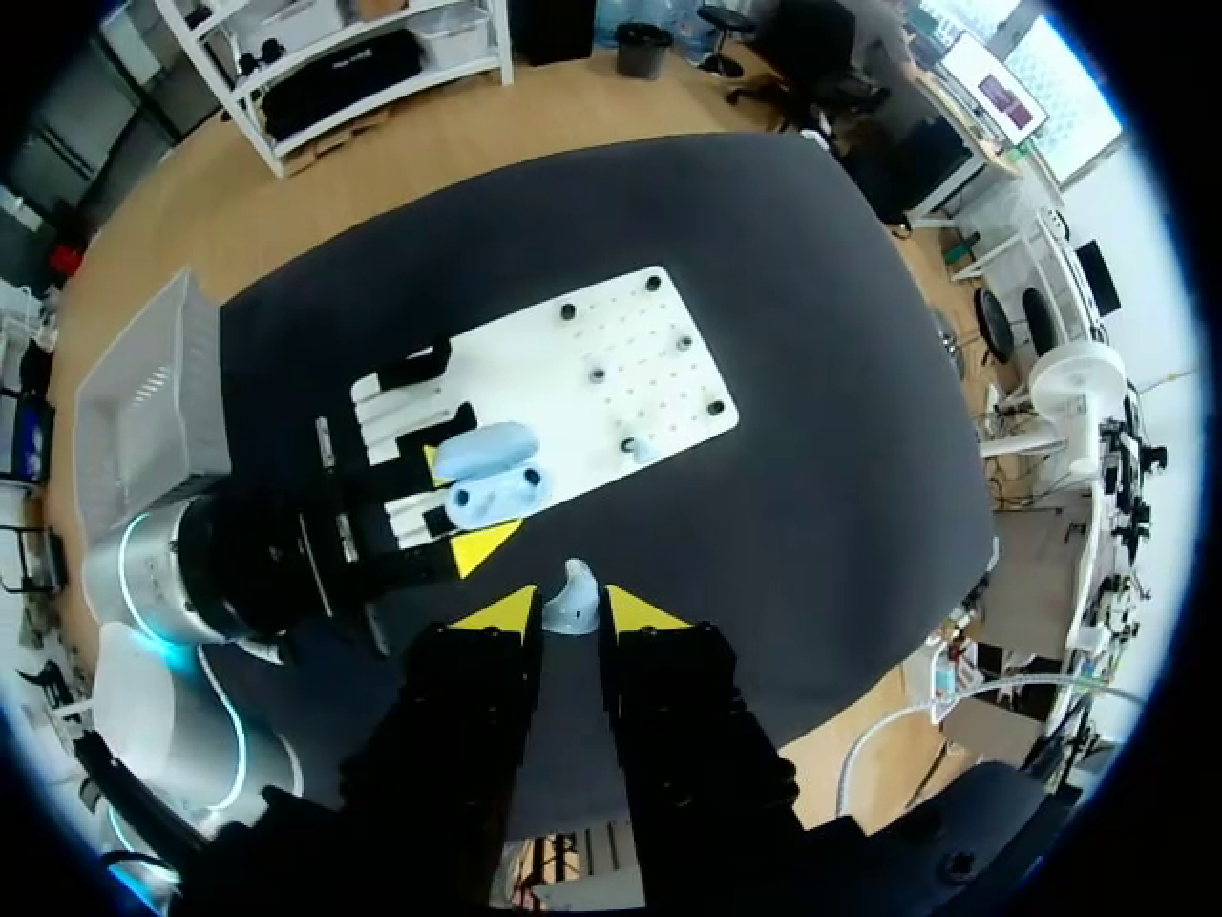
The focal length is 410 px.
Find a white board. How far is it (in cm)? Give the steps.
Position in the image: (527, 367)
Opposite edges: (508, 316), (576, 495)
Size in pixels = √((576 - 508)² + (495 - 316)²) = 191 px
Actual size ≈ 15.8 cm
Distance from the camera = focal length × actual size / size in pixels = 410 × 15.8 / 191 = 33.9 cm
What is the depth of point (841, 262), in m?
0.362
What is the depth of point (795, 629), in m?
0.306
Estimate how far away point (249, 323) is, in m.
0.313
